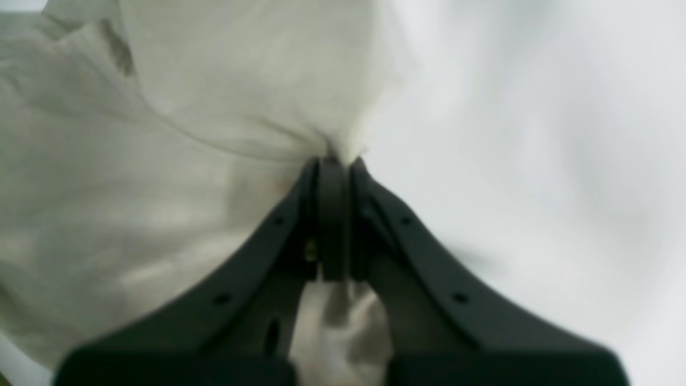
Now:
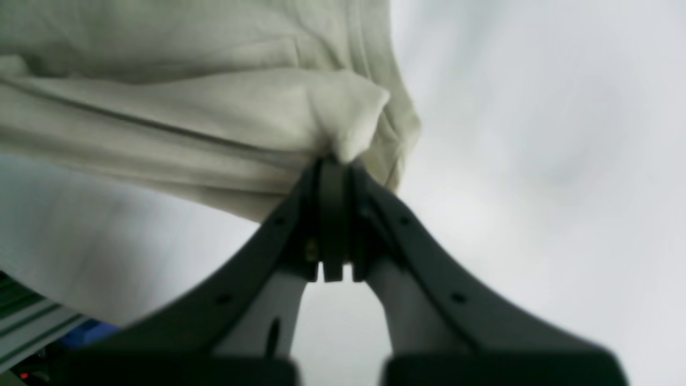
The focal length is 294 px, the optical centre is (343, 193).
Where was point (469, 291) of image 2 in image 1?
on the gripper
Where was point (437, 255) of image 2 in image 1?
on the gripper
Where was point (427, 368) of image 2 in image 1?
on the gripper
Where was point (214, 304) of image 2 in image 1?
on the gripper
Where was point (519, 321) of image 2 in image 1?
on the gripper
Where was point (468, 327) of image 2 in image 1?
on the gripper
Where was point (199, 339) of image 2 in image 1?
on the gripper
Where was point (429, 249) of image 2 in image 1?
on the gripper
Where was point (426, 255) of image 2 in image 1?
on the gripper
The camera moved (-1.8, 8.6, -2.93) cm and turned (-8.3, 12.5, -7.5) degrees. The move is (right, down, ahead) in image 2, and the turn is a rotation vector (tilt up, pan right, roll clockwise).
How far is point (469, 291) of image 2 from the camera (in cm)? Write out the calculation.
In image 1: it moves with the camera, so can't triangulate
Depth by eye ≈ 6.0 cm
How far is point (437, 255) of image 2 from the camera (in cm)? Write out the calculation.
In image 1: it moves with the camera, so can't triangulate
Depth by eye ≈ 7.1 cm
